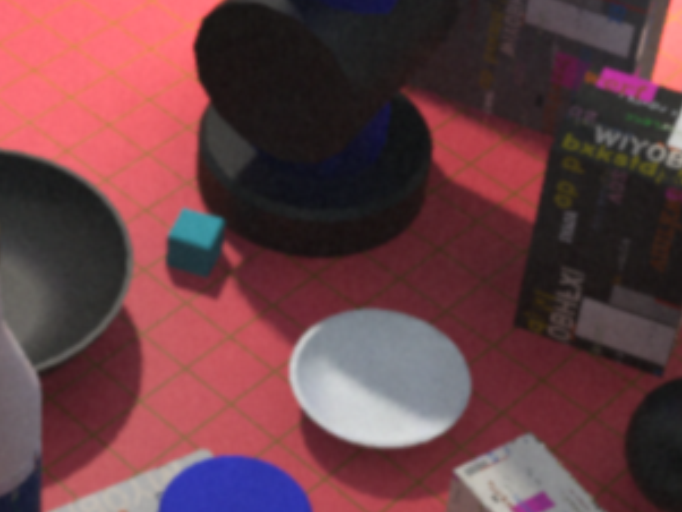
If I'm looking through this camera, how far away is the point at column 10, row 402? The camera's distance to the point at column 10, row 402 comes out to 83.9 cm.
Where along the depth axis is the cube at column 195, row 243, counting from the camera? In camera coordinates, the cube at column 195, row 243 has a depth of 108.9 cm.
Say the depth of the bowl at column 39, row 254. Relative to the camera, the bowl at column 39, row 254 sits at a depth of 109.5 cm.
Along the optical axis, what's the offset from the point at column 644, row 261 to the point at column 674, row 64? The distance from the camera to the point at column 674, row 64 minus the distance to the point at column 644, row 261 comes out to 21.7 cm.
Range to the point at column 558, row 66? The point at column 558, row 66 appears at a camera distance of 116.7 cm.
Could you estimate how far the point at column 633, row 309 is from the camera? The camera sees the point at column 633, row 309 at a depth of 106.0 cm.
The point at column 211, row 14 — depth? The camera's distance to the point at column 211, row 14 comes out to 104.7 cm.
